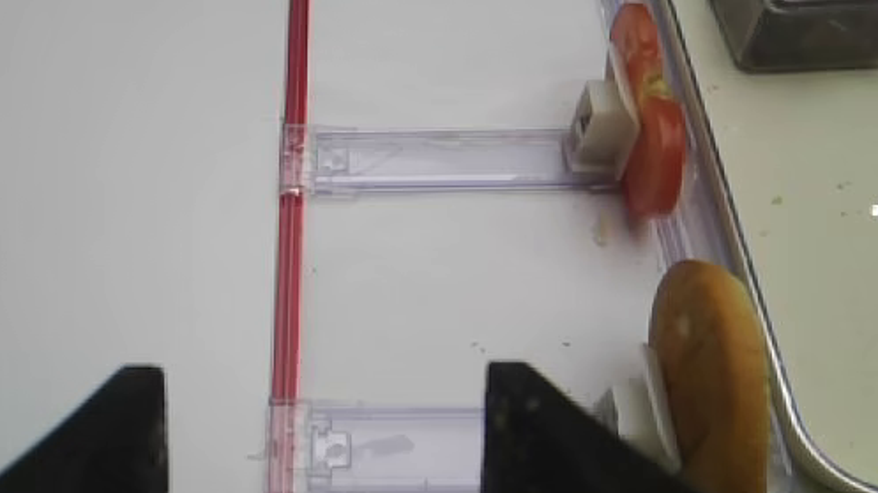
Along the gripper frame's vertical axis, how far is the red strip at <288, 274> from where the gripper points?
It's 8.8 cm down.
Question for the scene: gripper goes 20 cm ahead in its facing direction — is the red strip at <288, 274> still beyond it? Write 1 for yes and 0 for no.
1
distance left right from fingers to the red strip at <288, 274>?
Roughly 1.2 cm to the left.
